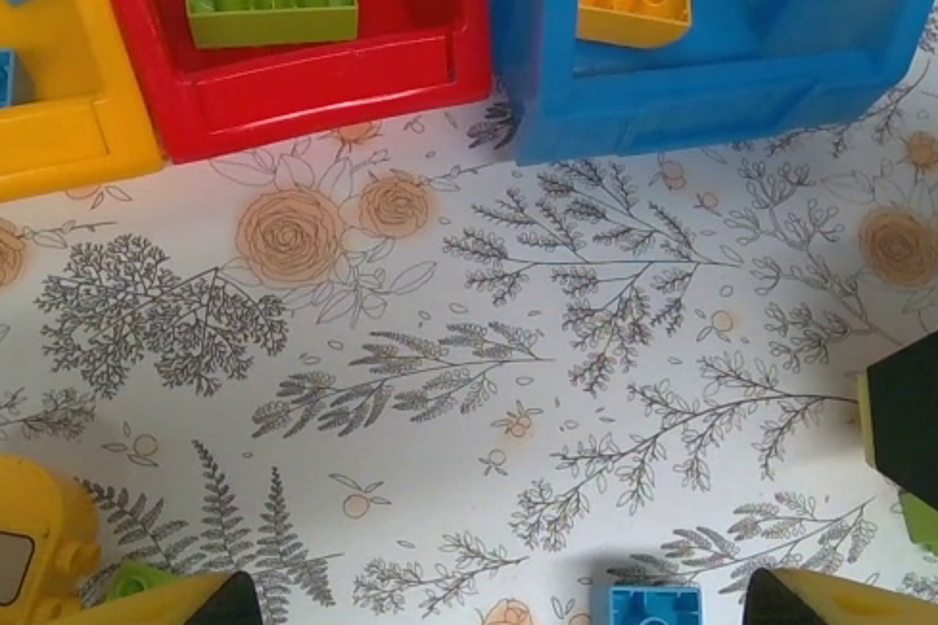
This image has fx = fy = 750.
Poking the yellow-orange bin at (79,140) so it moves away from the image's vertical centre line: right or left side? right
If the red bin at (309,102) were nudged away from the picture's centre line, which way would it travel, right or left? left
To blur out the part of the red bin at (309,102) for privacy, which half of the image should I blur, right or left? left
